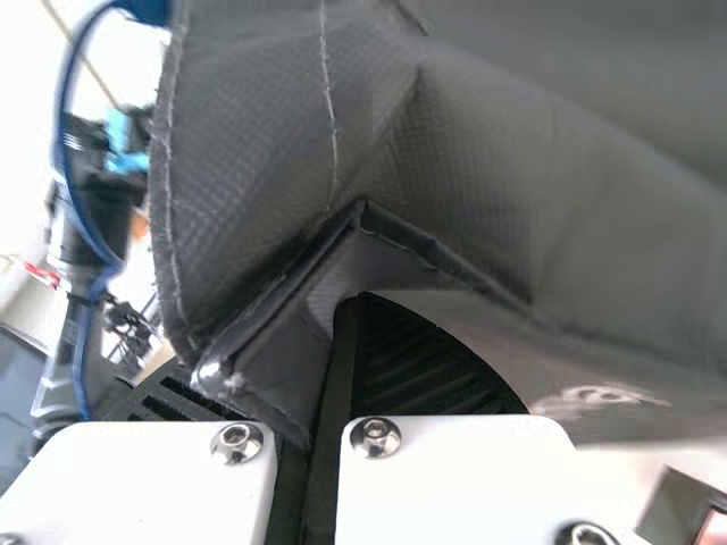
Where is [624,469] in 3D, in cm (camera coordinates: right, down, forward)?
(23.1, 17.6, 39.2)

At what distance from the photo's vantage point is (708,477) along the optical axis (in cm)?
33.6

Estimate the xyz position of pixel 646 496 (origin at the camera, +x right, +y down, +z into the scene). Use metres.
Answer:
(0.234, 0.186, 0.365)

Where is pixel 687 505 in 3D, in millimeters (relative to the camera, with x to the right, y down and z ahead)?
(248, 179, 339)

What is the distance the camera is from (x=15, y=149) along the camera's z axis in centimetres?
244.6

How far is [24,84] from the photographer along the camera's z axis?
232.4 centimetres

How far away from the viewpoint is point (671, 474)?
359 mm

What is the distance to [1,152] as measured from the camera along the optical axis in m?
2.42

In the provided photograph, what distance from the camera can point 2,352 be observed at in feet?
7.08

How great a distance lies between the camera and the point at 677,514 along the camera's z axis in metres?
0.34

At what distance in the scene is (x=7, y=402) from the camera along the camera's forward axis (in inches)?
81.25

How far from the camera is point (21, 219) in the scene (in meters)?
2.56
